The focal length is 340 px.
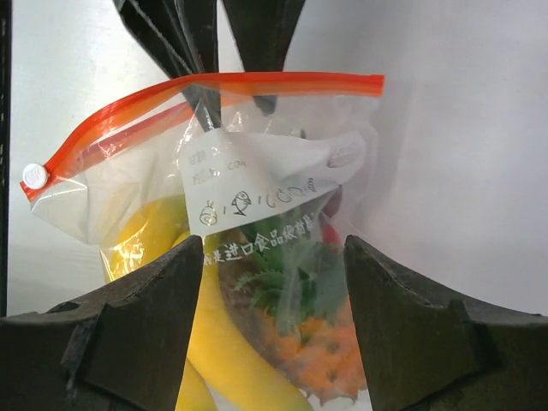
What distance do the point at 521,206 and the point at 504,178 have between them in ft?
0.108

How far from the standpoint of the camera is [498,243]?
314mm

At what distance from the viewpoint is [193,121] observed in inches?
7.22

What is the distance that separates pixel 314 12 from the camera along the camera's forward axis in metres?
0.270

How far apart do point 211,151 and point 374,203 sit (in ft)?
0.570

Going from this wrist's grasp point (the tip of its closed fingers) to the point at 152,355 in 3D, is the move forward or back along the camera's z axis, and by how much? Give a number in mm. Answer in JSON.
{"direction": "back", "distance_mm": 60}

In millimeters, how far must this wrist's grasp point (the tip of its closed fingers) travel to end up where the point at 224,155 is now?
59

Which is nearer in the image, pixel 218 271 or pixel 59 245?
pixel 218 271

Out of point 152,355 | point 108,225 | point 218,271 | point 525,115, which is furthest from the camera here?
point 525,115

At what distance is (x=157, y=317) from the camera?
0.092m

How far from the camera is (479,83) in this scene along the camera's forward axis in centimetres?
28.7

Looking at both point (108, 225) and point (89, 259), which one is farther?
point (89, 259)

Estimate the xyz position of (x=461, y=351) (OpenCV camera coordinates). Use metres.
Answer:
(0.033, 0.026, 0.058)

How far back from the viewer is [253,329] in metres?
0.209

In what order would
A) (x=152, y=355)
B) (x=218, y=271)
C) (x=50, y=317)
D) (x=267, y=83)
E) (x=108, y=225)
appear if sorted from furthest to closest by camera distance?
(x=108, y=225) > (x=218, y=271) > (x=267, y=83) > (x=152, y=355) > (x=50, y=317)

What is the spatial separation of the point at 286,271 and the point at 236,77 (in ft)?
0.369

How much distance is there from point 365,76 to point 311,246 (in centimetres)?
11.1

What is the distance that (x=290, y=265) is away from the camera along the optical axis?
0.202m

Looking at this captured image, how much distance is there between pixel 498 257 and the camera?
31.7cm

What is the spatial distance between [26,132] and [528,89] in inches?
16.93

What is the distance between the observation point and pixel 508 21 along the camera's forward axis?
0.279 meters

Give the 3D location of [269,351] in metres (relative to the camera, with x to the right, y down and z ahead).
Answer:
(-0.005, 0.094, 0.214)

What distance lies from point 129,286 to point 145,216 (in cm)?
12.6

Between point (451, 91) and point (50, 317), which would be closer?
point (50, 317)

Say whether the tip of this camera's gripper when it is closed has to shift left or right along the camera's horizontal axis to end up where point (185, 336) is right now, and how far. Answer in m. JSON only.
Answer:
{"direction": "left", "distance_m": 0.031}

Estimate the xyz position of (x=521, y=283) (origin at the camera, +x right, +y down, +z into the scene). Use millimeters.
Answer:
(239, 77, 323)

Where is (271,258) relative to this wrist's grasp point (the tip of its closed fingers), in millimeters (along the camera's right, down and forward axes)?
(-1, 14, 46)
